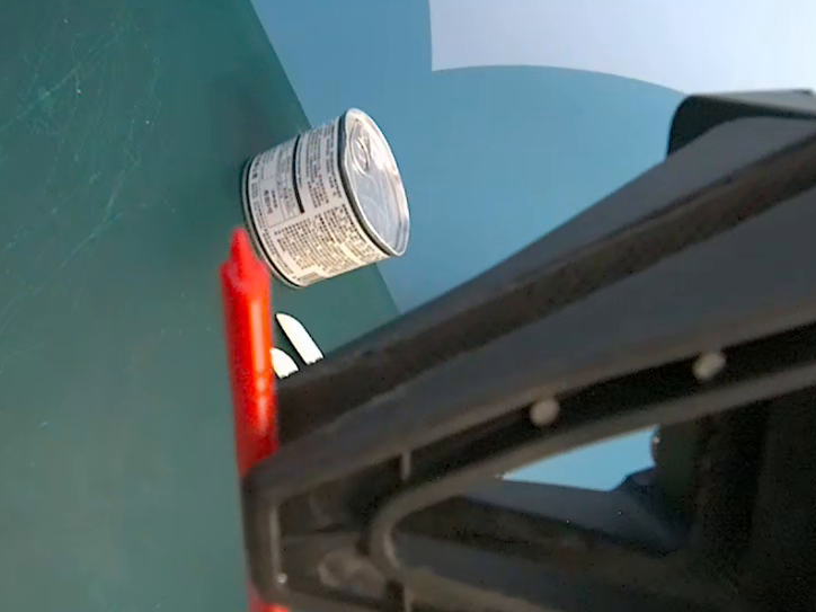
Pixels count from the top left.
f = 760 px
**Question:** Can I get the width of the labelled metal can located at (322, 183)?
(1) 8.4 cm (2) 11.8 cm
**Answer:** 1

